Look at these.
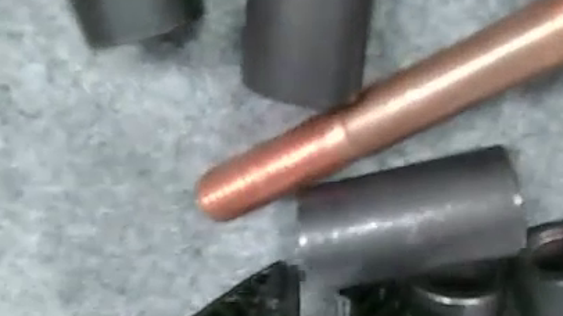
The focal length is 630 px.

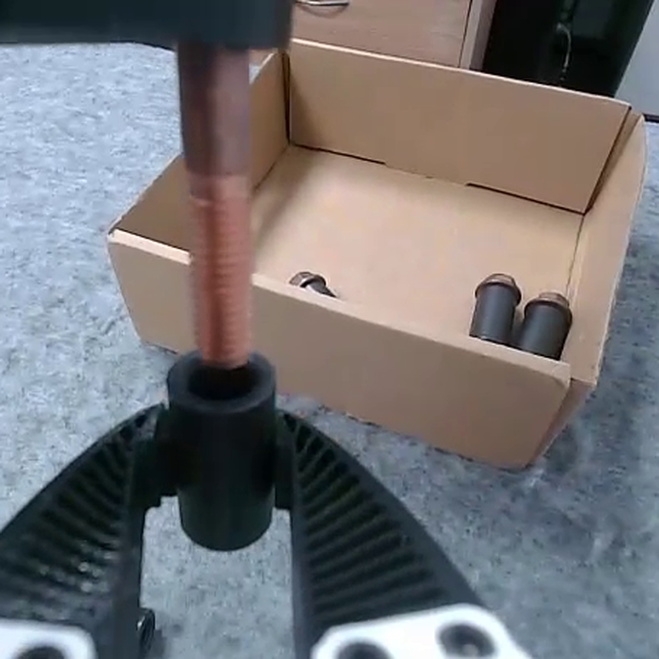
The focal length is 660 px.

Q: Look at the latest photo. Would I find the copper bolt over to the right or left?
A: Left.
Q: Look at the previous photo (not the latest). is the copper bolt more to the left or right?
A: Right.
